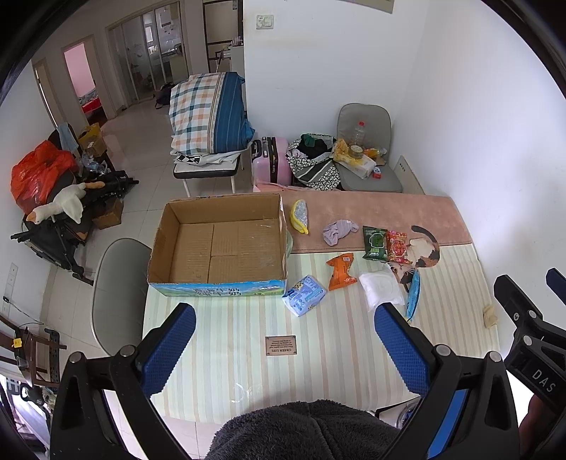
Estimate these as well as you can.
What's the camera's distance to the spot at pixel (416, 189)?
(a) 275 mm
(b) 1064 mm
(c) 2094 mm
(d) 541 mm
(b)

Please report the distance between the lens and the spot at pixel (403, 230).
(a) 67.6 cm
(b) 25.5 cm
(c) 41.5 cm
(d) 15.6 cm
(a)

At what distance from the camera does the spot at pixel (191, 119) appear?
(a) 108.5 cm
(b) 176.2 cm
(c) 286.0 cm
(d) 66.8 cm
(a)

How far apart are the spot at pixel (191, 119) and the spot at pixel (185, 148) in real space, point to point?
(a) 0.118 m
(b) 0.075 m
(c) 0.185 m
(c)

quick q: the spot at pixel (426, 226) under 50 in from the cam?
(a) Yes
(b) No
(a)

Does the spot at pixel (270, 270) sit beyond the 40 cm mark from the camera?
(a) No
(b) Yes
(b)

